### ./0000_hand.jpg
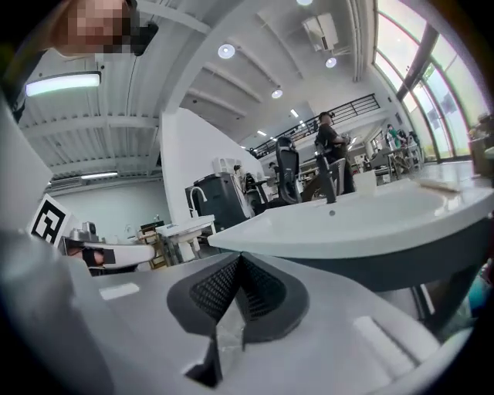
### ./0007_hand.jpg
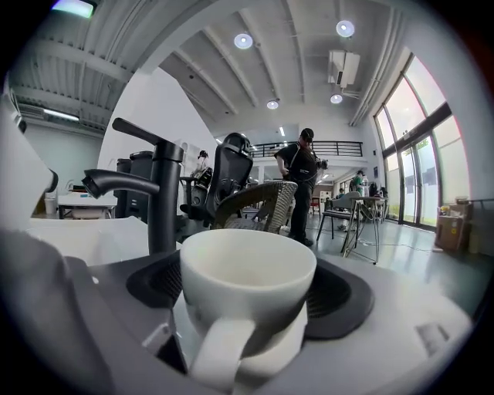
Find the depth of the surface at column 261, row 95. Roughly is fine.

5.0 m.

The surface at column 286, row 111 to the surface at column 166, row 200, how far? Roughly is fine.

6.9 m.

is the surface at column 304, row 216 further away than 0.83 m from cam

Yes.

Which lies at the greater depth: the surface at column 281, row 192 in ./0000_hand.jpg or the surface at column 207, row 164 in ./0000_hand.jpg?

The surface at column 207, row 164 in ./0000_hand.jpg.

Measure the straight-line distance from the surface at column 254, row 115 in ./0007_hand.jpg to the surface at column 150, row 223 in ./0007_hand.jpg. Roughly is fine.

7.2 m.

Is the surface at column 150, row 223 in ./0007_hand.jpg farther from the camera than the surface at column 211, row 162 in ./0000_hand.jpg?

No.

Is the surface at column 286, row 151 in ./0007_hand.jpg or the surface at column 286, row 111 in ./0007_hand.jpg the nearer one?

The surface at column 286, row 151 in ./0007_hand.jpg.

